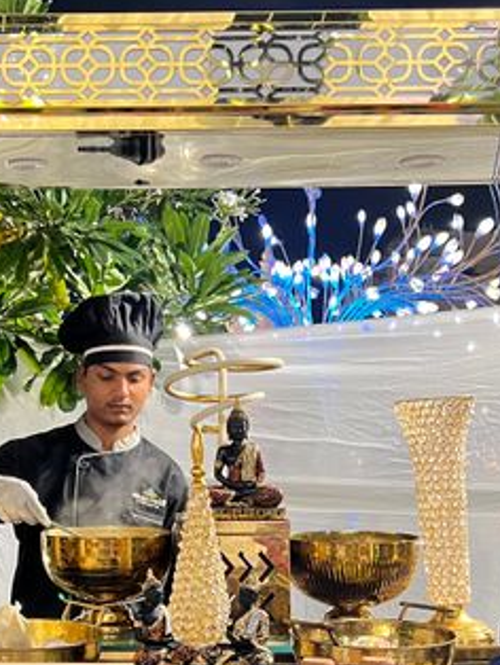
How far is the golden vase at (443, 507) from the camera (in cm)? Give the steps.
Edge pixels: (437, 398), (458, 647)
Real span ≈ 38.9 cm
Span in the image = √((458 - 437)² + (647 - 398)²) = 250 px
Focal length ≈ 1120 px
Depth = focal length · real span / span in the image = 1120 · 38.9 / 250 = 174.3 cm
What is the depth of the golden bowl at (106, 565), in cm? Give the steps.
Edge pixels: (42, 560), (171, 561)
Real span ≈ 17.3 cm
Span in the image = √((171 - 42)² + (561 - 560)²) = 129 px
Depth = focal length · real span / span in the image = 1120 · 17.3 / 129 = 150.2 cm
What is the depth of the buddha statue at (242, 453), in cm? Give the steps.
Edge pixels: (241, 407), (241, 510)
Real span ≈ 18.0 cm
Span in the image = 510 - 407 = 103 px
Depth = focal length · real span / span in the image = 1120 · 18.0 / 103 = 195.7 cm
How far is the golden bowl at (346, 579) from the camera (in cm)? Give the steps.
Edge pixels: (290, 571), (414, 571)
Real span ≈ 18.4 cm
Span in the image = 414 - 290 = 124 px
Depth = focal length · real span / span in the image = 1120 · 18.4 / 124 = 166.2 cm
